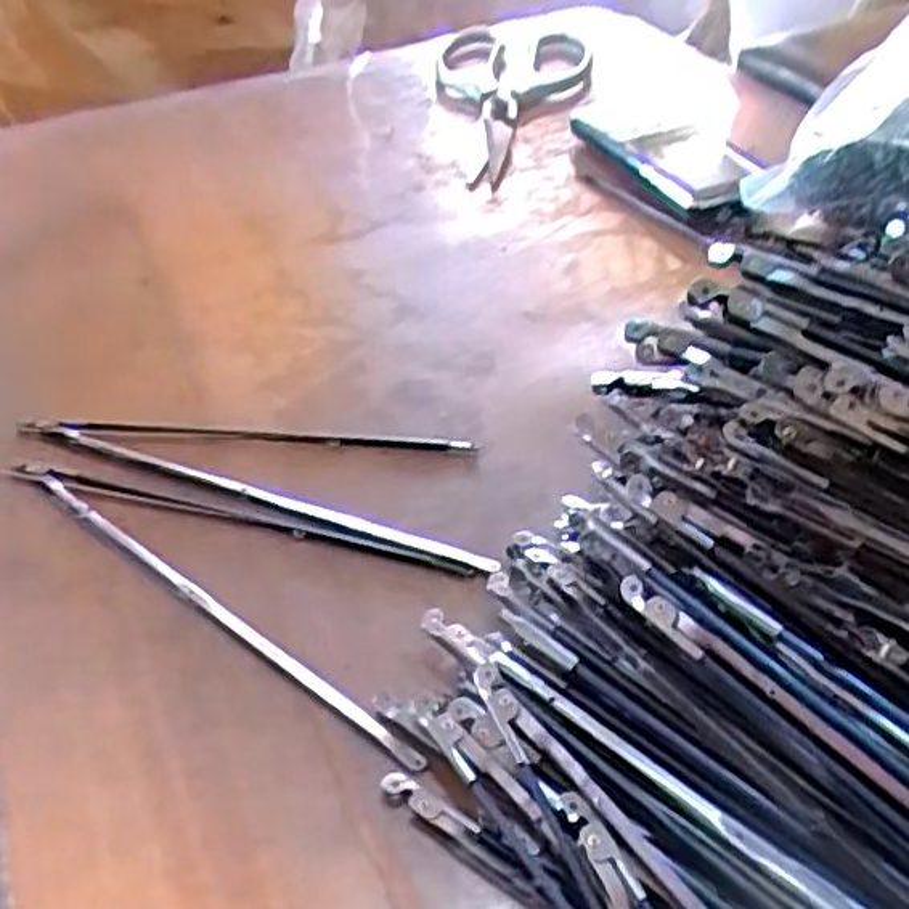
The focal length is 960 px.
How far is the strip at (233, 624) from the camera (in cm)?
29.1
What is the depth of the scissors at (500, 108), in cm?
56.9
